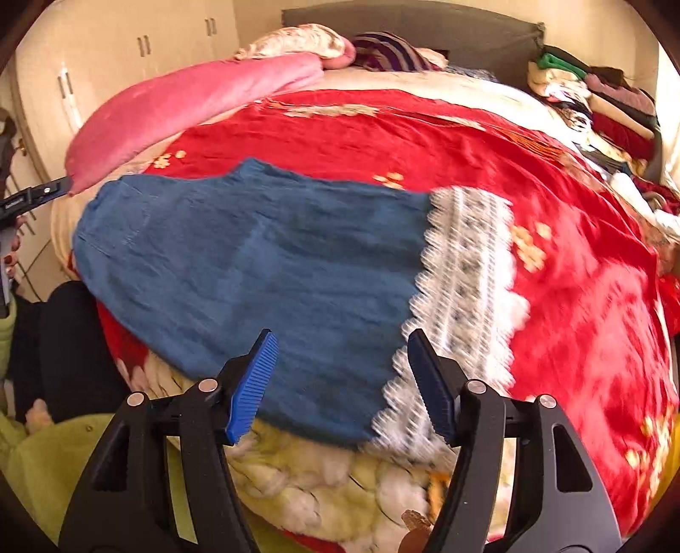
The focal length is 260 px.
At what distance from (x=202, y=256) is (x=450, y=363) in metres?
0.208

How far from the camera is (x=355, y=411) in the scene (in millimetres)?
128

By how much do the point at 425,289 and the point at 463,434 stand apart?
0.122 metres

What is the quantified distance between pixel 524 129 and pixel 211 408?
27.13 inches

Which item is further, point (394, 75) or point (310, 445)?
point (394, 75)

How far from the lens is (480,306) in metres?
0.154

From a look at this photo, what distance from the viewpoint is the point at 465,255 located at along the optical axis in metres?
0.178

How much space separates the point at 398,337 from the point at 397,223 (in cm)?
9.9

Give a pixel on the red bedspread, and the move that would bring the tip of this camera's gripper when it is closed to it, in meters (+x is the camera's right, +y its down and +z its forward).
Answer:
(424, 136), offset (0.136, -0.254, 0.237)

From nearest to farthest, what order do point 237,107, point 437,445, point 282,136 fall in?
point 437,445 → point 282,136 → point 237,107

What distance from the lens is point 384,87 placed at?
29.48 inches

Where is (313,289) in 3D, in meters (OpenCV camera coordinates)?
(-0.018, 0.012, 0.181)

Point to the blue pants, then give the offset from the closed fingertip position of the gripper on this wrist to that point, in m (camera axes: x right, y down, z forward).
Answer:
(251, 264), offset (-0.070, -0.043, 0.069)

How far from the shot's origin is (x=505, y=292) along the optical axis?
6.03 inches

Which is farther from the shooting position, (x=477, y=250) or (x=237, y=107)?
(x=237, y=107)

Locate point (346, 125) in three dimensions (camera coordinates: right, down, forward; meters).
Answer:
(0.012, -0.248, 0.395)

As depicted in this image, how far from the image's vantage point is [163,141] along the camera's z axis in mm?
569

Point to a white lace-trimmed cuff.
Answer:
(463, 289)

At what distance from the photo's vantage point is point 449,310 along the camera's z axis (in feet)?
0.523

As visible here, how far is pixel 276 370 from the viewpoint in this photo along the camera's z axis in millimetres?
148
